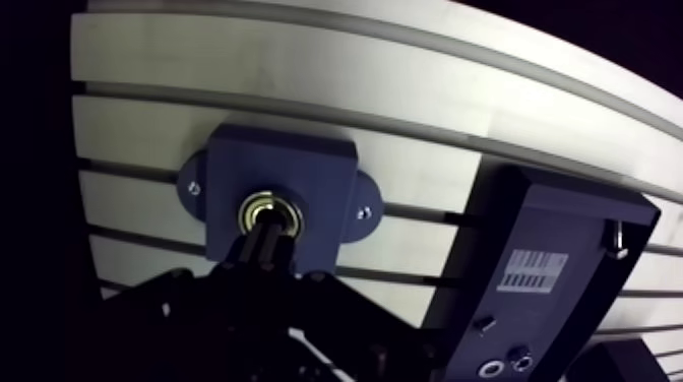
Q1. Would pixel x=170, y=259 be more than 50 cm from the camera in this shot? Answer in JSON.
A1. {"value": false}

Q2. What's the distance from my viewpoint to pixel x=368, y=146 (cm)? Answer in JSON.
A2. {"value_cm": 21}

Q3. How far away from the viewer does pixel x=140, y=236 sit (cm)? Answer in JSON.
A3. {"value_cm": 24}

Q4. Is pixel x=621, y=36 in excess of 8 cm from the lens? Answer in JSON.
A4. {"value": true}

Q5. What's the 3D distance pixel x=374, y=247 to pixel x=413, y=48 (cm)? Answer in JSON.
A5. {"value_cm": 12}

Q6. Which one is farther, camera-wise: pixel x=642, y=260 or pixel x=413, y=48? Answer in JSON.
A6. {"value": "pixel x=642, y=260"}

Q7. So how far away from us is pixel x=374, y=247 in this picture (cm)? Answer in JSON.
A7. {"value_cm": 24}

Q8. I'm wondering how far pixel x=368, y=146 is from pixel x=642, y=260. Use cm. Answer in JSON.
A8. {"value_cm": 27}

